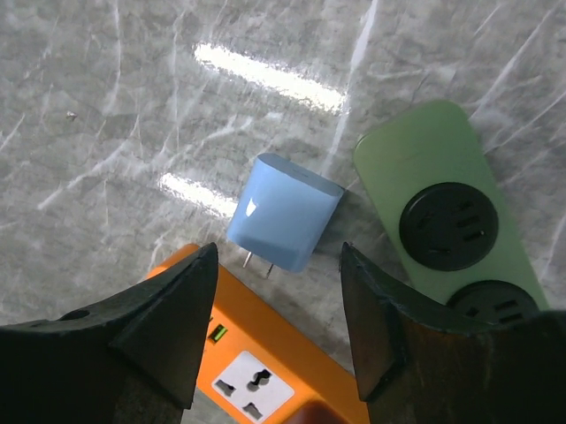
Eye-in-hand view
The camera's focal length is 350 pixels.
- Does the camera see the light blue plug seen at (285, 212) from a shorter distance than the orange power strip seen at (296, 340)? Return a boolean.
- True
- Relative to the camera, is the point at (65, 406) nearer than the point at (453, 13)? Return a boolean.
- True
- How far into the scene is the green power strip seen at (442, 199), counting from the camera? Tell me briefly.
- Close to 135 millimetres.
